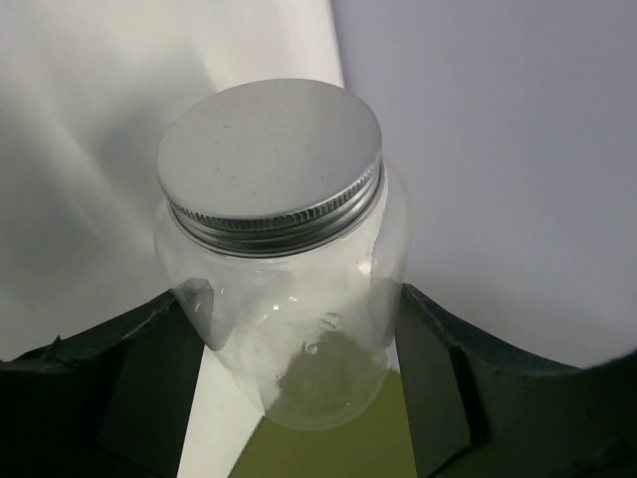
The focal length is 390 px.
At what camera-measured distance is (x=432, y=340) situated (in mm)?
99

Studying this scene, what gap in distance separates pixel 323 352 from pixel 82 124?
0.344 feet

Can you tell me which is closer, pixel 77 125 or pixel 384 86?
pixel 77 125

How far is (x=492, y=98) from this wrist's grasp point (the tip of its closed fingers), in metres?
0.13

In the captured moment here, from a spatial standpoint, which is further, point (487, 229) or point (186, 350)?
point (487, 229)

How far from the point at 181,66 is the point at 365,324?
112 mm

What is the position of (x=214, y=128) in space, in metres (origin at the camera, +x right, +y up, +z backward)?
(-0.028, 0.030, -0.104)

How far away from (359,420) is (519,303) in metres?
0.15

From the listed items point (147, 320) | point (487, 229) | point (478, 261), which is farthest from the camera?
point (478, 261)

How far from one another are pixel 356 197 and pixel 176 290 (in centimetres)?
6.0

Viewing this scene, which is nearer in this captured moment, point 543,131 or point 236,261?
point 236,261

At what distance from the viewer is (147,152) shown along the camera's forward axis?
14.2 cm

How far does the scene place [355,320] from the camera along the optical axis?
0.399 feet

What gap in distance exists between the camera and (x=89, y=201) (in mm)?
130

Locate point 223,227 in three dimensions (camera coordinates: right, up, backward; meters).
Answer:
(-0.021, 0.003, -0.088)

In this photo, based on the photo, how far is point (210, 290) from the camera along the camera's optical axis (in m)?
0.11

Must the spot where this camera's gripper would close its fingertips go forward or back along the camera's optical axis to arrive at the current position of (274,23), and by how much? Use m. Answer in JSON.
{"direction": "forward", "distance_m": 0.020}

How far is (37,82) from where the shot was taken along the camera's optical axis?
10.8cm

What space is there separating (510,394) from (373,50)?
189 millimetres

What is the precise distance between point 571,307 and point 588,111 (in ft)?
0.49

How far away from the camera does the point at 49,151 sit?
0.380 ft

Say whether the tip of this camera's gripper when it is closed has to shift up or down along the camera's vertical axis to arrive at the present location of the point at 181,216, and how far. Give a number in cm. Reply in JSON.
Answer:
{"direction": "up", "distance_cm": 2.3}

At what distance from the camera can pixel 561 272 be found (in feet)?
0.81

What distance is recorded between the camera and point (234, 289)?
0.346 ft

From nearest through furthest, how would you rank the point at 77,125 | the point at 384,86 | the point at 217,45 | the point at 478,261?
the point at 77,125
the point at 217,45
the point at 384,86
the point at 478,261

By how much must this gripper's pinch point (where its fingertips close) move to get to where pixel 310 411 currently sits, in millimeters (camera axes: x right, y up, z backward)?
(3, -50, -4)

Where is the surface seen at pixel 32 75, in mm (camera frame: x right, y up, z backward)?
(-79, 46, -106)
